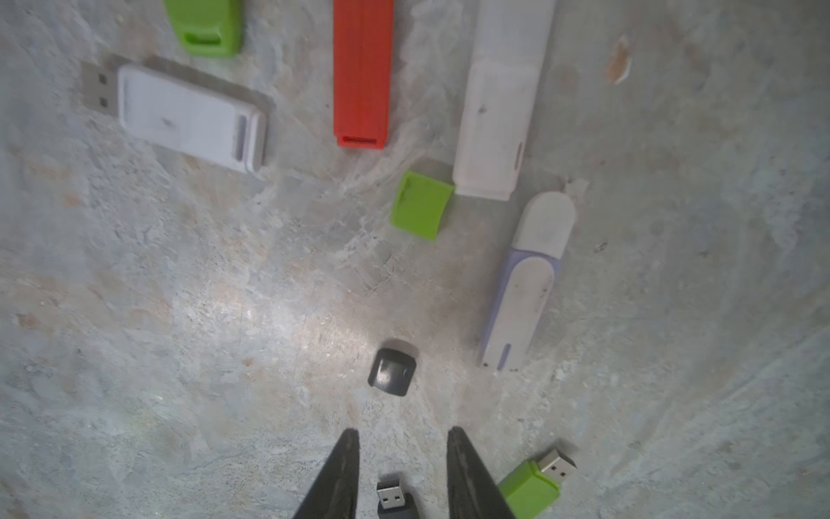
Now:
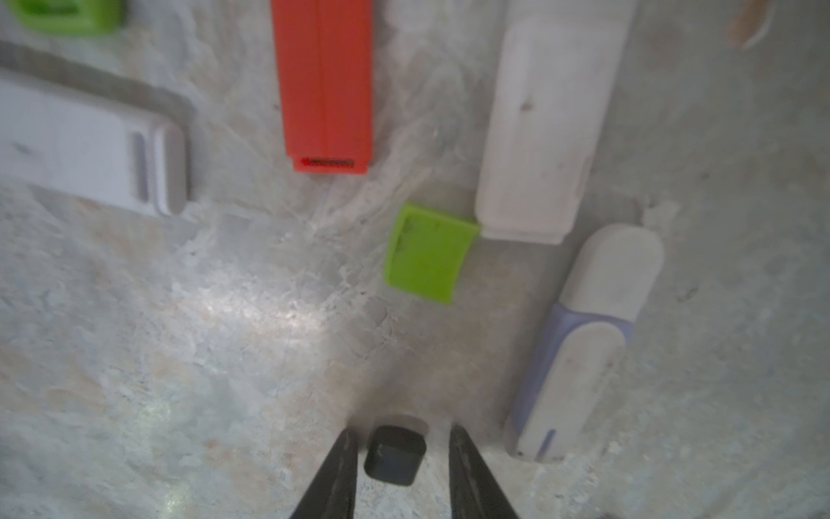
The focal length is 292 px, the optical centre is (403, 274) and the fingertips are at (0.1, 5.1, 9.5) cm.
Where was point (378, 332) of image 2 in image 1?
[384, 268]
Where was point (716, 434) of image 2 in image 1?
[636, 364]
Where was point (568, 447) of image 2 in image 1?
[524, 372]
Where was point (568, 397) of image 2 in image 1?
[517, 316]
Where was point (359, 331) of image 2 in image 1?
[371, 267]
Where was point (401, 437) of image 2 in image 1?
[398, 355]
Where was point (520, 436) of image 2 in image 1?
[485, 349]
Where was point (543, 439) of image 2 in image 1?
[501, 352]
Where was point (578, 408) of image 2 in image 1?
[525, 325]
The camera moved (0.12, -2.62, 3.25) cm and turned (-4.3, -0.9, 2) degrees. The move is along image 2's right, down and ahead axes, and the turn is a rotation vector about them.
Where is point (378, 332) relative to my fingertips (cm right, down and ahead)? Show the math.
Match in image 1: (384, 268)
Lens distortion: small
Corrected for the turn = (384, 268) rotated by (4.3, 0.9, -2) degrees = (388, 247)
Parallax in y = 247 - 332 = -85 px
Pixels from centre = 247 - 274 = -27 px
Depth = (focal length * move down - pixels from centre * move ahead) / parallax = (292 * (-2.62) - (-27) * 3.25) / (-85) = (-765.04 - (-87.75)) / (-85) = -677.29 / (-85) = 8.0 cm
Right of the camera = (x - centre x) * depth / focal length = (378 - 403) * 8.0 / 292 = -0.7 cm
Down from the camera = (y - centre y) * depth / focal length = (332 - 274) * 8.0 / 292 = 1.6 cm
Offset = (right, down, depth) - fingertips = (-0.7, 1.6, 8.0) - (0.1, 5.1, 9.5) = (-0.8, -3.5, -1.5) cm
Between the fingers? no
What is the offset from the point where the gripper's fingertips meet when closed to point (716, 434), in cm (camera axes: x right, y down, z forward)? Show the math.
Match in image 1: (636, 364)
Lens distortion: small
Corrected for the turn = (636, 364) rotated by (4.3, 0.9, -2) degrees = (642, 333)
Parallax in y = 333 - 434 = -101 px
Pixels from centre = 333 - 274 = 59 px
Depth = (focal length * move down - pixels from centre * move ahead) / parallax = (292 * (-2.62) - 59 * 3.25) / (-101) = (-765.04 - 191.75) / (-101) = -956.79 / (-101) = 9.5 cm
Right of the camera: about 10.3 cm
Down from the camera: about 4.8 cm
Offset = (right, down, depth) - fingertips = (10.3, 4.8, 9.5) - (0.1, 5.1, 9.5) = (10.2, -0.3, 0.0) cm
Between the fingers? no
